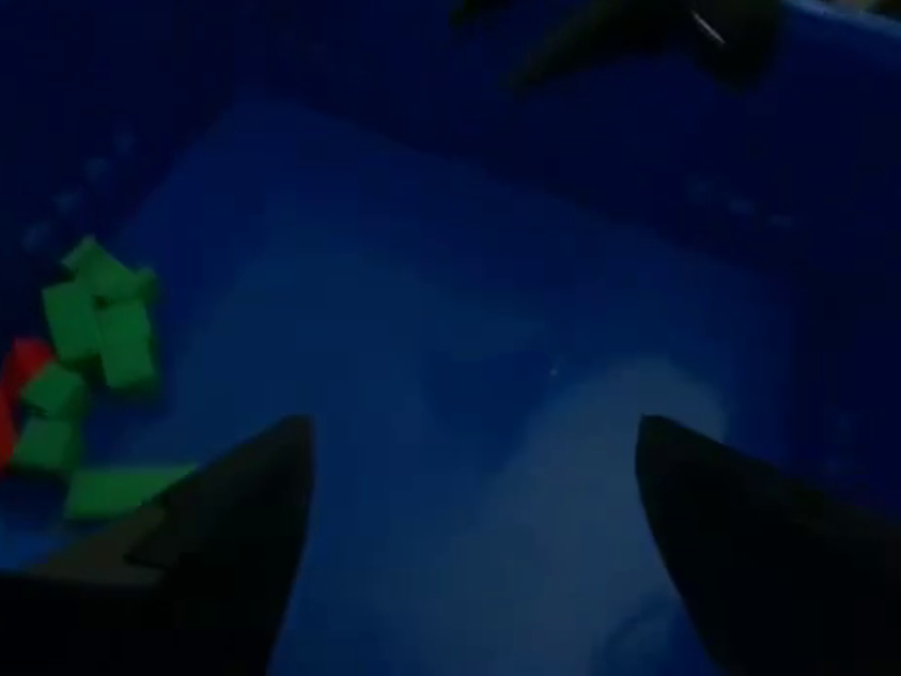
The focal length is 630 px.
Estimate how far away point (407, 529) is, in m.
0.390
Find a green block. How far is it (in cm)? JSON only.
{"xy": [57, 392], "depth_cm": 38.7}
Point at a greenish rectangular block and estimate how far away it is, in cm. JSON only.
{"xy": [47, 452], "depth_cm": 36.7}
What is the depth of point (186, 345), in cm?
44.3
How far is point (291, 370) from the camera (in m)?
0.440
